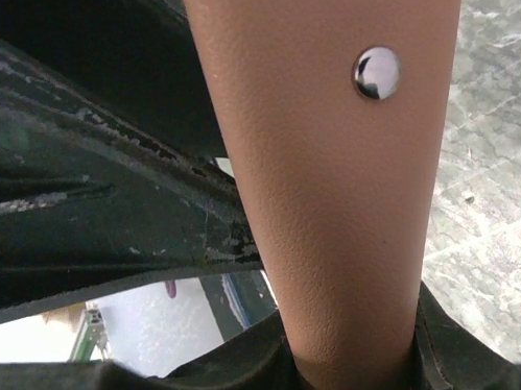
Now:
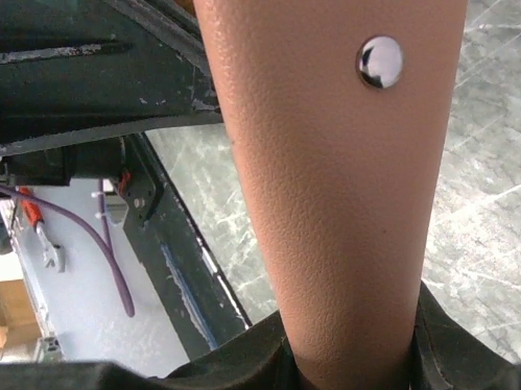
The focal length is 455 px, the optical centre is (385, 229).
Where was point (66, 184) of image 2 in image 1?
hidden
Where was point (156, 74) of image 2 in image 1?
moved
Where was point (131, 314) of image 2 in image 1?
[171, 295]
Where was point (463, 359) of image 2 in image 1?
on the gripper
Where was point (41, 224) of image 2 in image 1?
hidden
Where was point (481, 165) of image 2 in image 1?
out of view
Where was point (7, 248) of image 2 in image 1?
hidden
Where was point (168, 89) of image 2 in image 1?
moved
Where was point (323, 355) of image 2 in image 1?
on the gripper
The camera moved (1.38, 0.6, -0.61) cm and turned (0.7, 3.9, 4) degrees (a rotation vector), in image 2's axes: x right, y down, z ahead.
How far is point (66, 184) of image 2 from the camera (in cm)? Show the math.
In image 1: hidden, so can't triangulate
Estimated depth: about 51.9 cm
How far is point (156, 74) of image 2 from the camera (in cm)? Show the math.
In image 1: it moved, so can't triangulate
Estimated depth: about 12.3 cm
